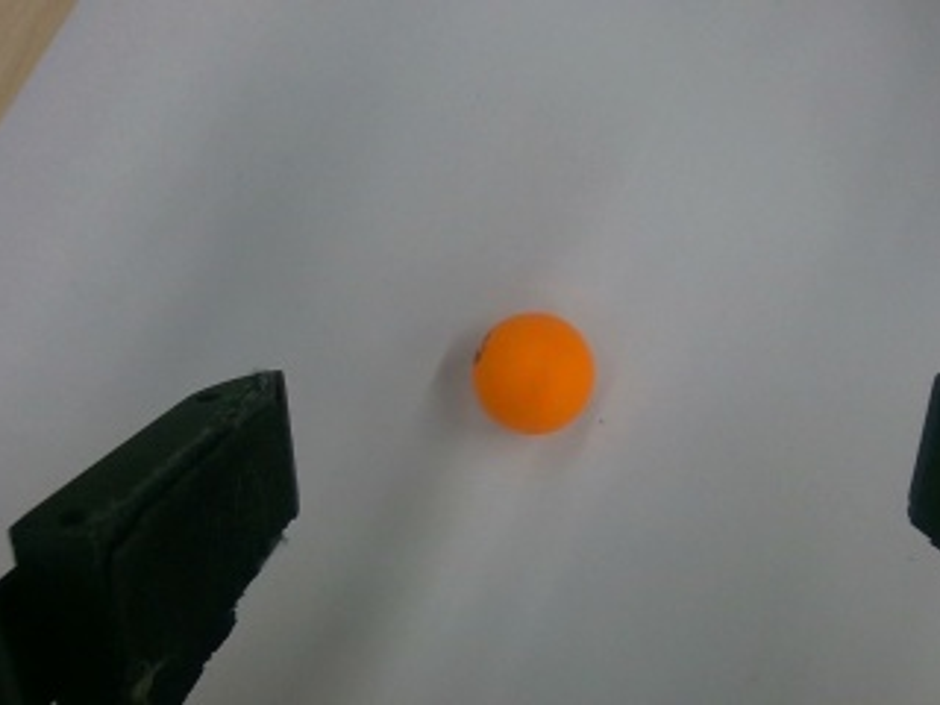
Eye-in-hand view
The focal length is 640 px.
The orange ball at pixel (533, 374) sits 19.9 centimetres from the camera.
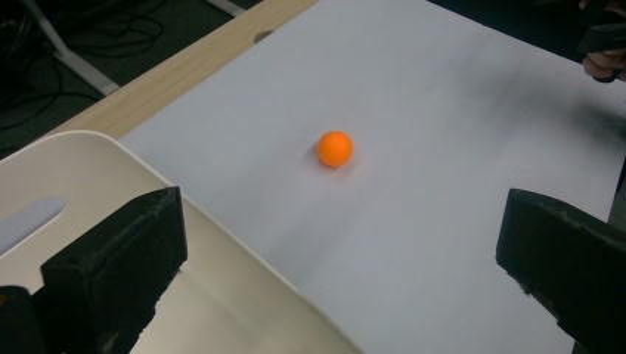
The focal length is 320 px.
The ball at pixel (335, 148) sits 34.9 centimetres from the camera.
